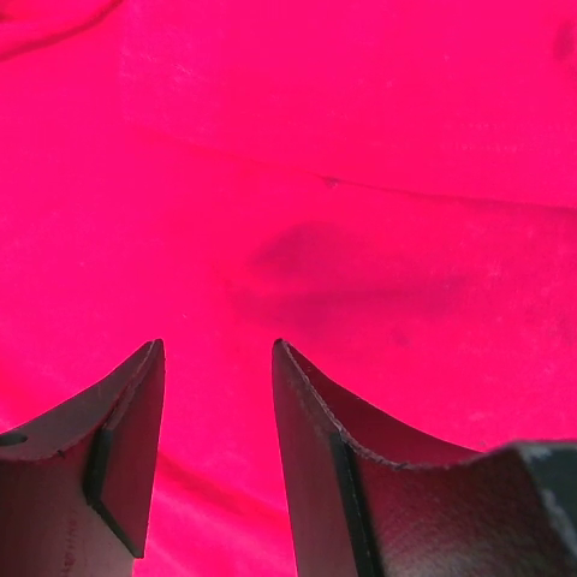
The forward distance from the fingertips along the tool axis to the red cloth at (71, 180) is 7.6 cm.
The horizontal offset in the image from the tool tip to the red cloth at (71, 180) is 5.9 cm to the left.
